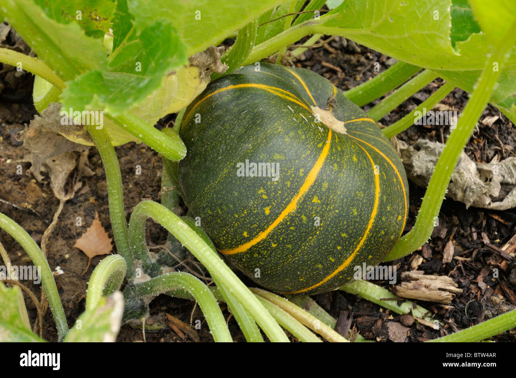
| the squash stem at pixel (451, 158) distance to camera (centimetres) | 53.7 |
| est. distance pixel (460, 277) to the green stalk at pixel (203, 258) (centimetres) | 32.8 |
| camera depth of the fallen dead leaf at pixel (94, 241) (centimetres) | 72.1 |
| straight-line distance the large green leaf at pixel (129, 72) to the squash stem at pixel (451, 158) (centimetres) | 25.3 |
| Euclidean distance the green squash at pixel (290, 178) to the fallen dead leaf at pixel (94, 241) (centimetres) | 23.0 |
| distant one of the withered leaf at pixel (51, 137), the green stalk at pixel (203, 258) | withered leaf |
